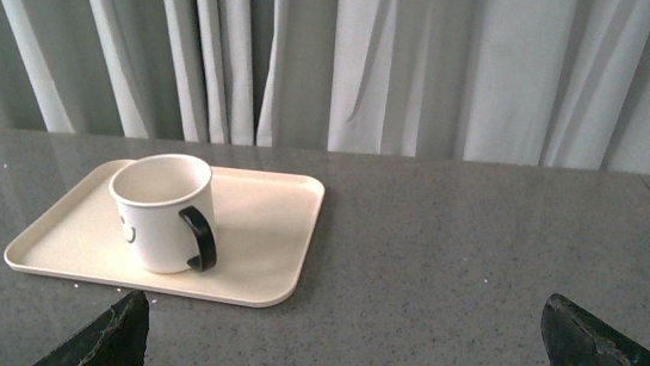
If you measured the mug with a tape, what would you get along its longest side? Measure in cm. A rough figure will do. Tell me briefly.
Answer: That's around 12 centimeters.
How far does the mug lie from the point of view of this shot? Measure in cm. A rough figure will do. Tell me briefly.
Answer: Somewhere near 42 centimeters.
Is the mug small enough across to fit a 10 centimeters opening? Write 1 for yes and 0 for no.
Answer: 1
